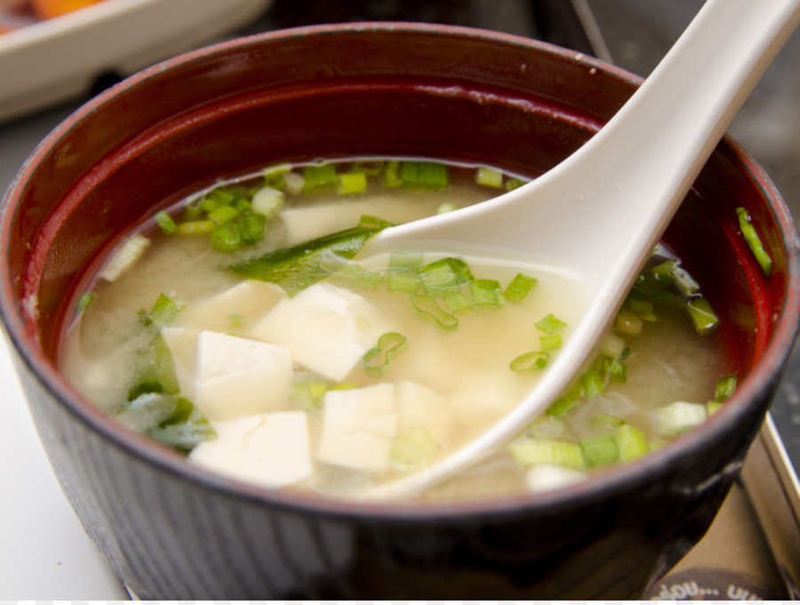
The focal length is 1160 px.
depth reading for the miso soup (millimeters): 176
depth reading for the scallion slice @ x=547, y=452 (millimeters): 158
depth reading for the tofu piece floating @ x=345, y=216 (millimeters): 198
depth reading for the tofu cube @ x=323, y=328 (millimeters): 175
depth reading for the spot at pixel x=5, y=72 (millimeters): 228
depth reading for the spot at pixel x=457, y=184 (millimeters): 204
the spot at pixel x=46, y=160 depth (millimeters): 156
